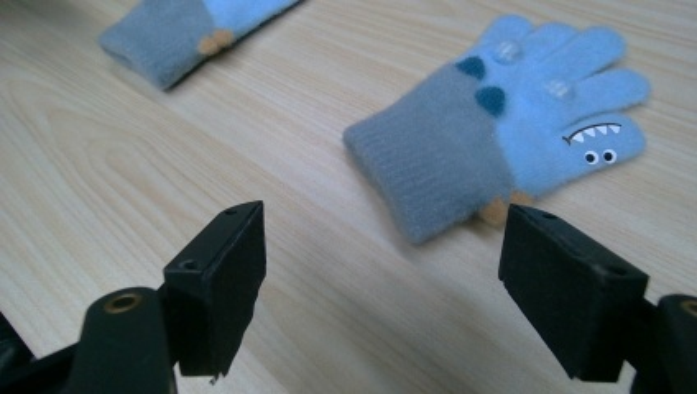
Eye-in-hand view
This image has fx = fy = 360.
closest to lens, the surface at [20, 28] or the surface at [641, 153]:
The surface at [641, 153].
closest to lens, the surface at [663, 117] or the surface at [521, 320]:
The surface at [521, 320].
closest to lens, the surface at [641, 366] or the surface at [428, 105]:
The surface at [641, 366].
